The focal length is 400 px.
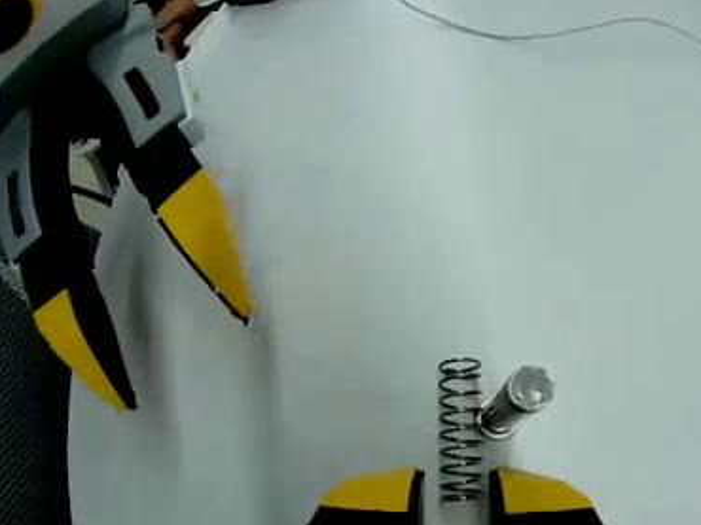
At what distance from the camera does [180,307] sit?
0.605 feet

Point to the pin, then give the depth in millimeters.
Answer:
(512,397), 82 millimeters

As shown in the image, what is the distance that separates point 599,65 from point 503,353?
0.23 metres

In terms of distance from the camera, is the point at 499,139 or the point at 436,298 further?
the point at 499,139

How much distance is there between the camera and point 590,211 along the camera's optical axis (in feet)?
0.55

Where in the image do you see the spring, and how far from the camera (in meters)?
(459, 429), 0.133 meters

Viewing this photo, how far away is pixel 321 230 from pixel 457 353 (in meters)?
0.09

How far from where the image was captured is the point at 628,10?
0.28 meters

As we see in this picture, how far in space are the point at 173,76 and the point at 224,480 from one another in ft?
0.49

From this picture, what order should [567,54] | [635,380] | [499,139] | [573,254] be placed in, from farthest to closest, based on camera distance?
[567,54] → [499,139] → [573,254] → [635,380]

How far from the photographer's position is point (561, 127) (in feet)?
0.65

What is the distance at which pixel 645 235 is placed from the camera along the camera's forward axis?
0.505ft

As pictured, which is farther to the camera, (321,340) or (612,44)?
(612,44)

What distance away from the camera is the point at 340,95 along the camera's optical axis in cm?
24.1

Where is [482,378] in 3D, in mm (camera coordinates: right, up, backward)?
(48, -44, -140)

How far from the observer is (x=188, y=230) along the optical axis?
0.393 ft

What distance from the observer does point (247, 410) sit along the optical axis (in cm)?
15.3

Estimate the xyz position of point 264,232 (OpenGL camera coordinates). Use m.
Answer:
(-0.043, 0.015, -0.196)

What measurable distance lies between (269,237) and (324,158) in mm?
54
